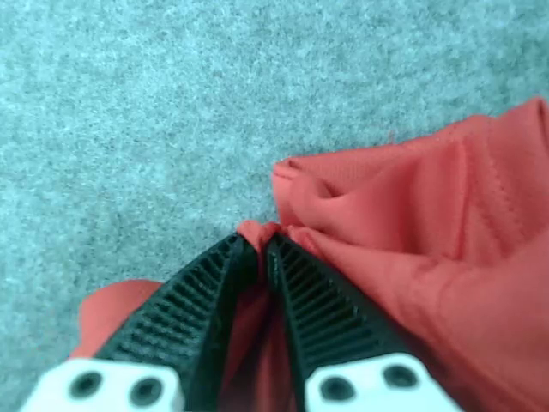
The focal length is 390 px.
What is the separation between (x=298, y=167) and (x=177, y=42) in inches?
2.40

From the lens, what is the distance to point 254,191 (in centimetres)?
13.1

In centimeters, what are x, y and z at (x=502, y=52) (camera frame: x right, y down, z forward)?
(6.9, -4.3, 11.5)

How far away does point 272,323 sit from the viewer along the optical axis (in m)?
0.13

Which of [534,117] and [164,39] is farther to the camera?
[164,39]

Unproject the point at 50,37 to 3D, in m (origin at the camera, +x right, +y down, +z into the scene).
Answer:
(-0.081, -0.060, 0.145)

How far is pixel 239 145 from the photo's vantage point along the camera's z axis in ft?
0.43

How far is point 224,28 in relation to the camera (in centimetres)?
13.2

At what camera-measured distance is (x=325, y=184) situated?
125 mm

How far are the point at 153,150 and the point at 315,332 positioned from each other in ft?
0.28

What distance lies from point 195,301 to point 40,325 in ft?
0.28

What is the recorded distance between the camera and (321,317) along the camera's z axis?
0.09 meters

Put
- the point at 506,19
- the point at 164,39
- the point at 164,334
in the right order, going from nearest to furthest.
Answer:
1. the point at 164,334
2. the point at 506,19
3. the point at 164,39

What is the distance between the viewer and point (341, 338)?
0.282ft

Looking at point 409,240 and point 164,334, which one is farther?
point 409,240

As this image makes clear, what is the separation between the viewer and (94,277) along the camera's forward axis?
0.14 meters
